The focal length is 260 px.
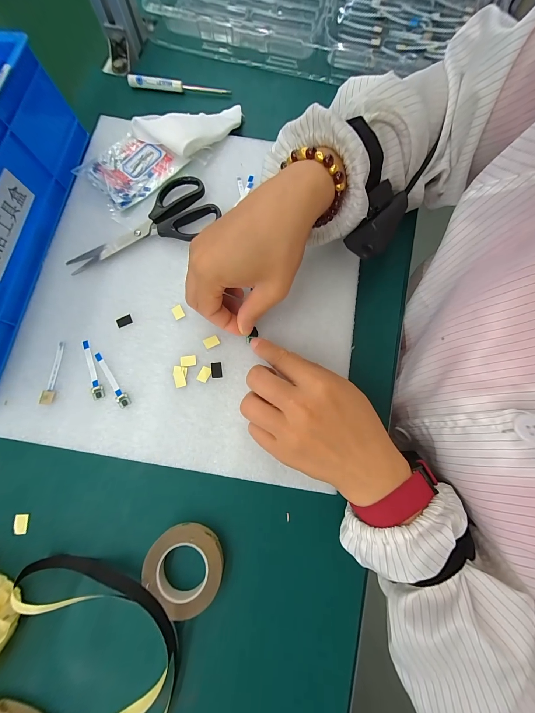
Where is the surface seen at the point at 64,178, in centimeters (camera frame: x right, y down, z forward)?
(-22.4, -19.6, 28.8)

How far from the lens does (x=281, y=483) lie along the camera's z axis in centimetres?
22.9

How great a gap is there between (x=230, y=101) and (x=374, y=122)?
244mm

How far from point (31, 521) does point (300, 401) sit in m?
0.258

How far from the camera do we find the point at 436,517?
0.582ft

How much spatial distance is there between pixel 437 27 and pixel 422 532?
62.6cm

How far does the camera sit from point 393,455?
0.661 feet

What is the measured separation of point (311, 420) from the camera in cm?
18.7

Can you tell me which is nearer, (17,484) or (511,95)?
(511,95)

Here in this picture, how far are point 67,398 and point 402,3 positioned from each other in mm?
679

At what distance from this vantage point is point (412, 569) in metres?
0.167

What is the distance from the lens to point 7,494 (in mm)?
231

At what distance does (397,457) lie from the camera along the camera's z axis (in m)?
0.202

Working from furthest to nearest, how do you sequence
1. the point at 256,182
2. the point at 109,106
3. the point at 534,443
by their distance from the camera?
the point at 109,106 > the point at 256,182 > the point at 534,443

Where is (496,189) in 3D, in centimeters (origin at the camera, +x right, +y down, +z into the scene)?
(16.1, -11.8, 18.3)

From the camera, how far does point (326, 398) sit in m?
0.191

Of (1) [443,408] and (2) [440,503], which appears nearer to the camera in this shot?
(2) [440,503]

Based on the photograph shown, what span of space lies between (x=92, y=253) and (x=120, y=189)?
0.258 ft

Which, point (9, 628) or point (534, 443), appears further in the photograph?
point (9, 628)

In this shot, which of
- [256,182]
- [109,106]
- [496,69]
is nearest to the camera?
[496,69]

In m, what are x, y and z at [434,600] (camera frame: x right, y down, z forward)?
(0.117, 0.171, 0.182)

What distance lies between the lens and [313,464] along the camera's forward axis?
193mm

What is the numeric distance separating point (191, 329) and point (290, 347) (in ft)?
0.327
